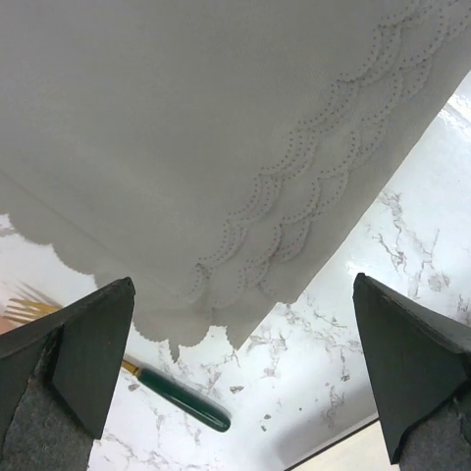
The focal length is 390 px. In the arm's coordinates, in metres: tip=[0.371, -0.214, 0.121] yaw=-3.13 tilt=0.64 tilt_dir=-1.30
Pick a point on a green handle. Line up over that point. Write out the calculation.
Green handle: at (178, 394)
Spot straight below the gripper: (273, 224)
Offset right in the image ≈ -0.072 m
Offset up in the image ≈ -0.137 m
Image right, in the arm's axes = (cos(yaw), sin(yaw)) = (cos(-3.13), sin(-3.13)) = (-1.000, -0.012)
Image up, in the arm's axes = (-sin(yaw), cos(yaw)) = (0.012, -1.000)
Move = offset right · image right + offset up · image up = -0.072 · (-1.000, -0.012) + (-0.137) · (0.012, -1.000) = (0.070, 0.138) m
Goal = tip + move = (0.371, -0.214) + (0.070, 0.138) = (0.441, -0.076) m
Length of the move = √(0.070² + 0.138²) = 0.155 m
Lined up to begin with (within 0.02 m)? 0.155 ≥ 0.02, so no
